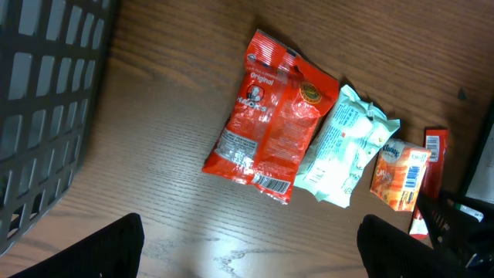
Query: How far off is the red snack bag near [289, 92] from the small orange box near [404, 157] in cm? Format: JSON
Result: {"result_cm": 14.5}
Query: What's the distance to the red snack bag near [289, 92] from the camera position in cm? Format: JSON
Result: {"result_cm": 25.7}
